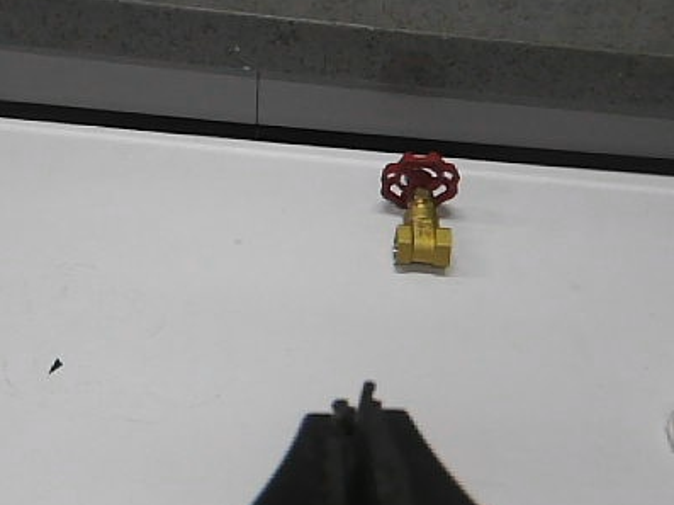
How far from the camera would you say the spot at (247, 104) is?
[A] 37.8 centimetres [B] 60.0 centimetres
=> B
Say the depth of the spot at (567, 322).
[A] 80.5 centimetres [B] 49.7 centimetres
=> B
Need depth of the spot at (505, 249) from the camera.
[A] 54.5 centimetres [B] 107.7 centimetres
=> A
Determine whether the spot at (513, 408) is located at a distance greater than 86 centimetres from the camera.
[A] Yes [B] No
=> B
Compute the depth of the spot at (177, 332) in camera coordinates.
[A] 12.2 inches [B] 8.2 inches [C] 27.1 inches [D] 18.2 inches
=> D
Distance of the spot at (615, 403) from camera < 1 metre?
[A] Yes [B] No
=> A
